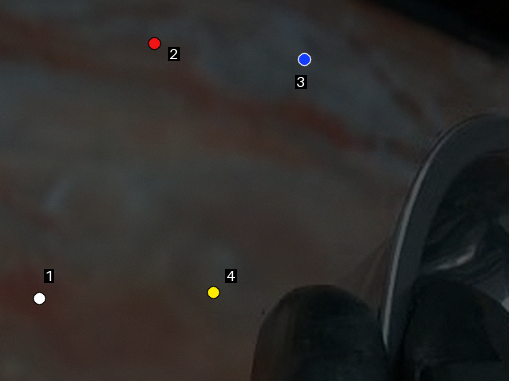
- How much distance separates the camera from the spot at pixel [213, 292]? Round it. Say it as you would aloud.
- thirty-one centimetres
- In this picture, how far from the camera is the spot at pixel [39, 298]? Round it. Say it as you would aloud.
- twenty-seven centimetres
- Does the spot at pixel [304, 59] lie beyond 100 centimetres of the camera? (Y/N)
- N
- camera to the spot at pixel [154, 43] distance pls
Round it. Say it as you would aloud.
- fifty centimetres
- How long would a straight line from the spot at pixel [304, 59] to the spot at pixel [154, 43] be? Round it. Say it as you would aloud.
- thirteen centimetres
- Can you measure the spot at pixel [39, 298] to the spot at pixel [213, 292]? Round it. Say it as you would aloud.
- seven centimetres
